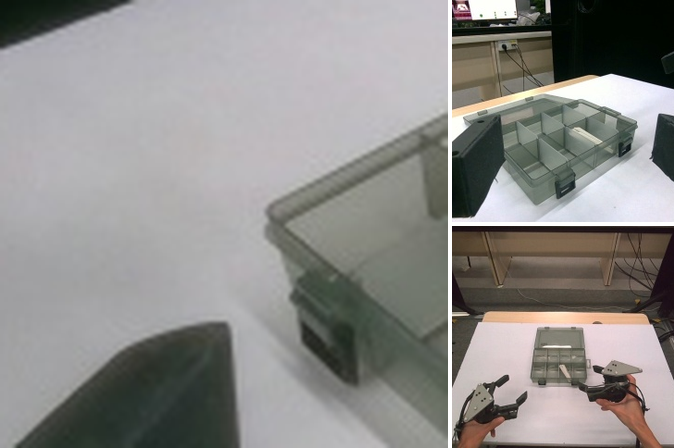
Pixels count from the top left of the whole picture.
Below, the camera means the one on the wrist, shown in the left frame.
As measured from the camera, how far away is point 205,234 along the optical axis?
0.362 meters

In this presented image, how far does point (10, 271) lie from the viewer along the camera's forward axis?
1.222 ft

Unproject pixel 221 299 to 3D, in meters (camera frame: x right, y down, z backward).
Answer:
(0.000, 0.027, -0.328)

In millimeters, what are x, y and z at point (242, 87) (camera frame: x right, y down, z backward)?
(11, -65, -447)

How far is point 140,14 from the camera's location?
53.4cm

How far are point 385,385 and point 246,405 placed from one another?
0.044 metres

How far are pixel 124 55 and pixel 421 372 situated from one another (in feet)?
1.008

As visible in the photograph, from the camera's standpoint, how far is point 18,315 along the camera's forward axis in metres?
0.350

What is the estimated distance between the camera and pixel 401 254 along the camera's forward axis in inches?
10.33

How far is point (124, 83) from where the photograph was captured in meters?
0.475

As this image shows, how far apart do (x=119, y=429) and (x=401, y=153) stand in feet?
0.799

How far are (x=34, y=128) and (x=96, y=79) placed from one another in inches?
1.74

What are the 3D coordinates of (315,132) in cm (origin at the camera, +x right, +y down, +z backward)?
(4.1, -4.1, -40.3)

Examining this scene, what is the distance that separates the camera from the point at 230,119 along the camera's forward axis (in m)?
0.427

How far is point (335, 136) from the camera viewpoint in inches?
15.67

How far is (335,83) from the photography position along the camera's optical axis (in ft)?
1.422

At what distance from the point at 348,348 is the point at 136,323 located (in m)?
0.092
